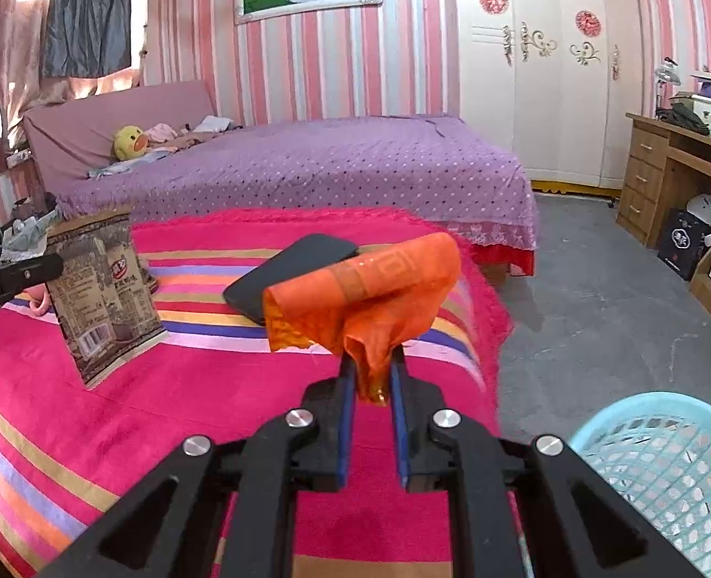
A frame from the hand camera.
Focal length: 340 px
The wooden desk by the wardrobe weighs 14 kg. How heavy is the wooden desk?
14 kg.
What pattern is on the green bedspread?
The bedspread is purple, with dots.
From the camera, how far is the spot at x=284, y=206 (cm)?
Roughly 105.3 cm from the viewpoint.
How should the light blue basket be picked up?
Grip it firmly by its rim and lift it slowly, keeping it upright.
How do the spot at x=235, y=108 and the crumpled orange wrapper near x=369, y=291 compare, which is closer to the camera?
Should be the crumpled orange wrapper near x=369, y=291.
Tell me: the spot at x=592, y=207 or the spot at x=256, y=285, which is nearer the camera?
That's the spot at x=256, y=285.
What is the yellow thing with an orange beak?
A plush duck toy.
From where this photo was taken, how far away is the spot at x=576, y=130 (cm)?
About 186.4 cm.
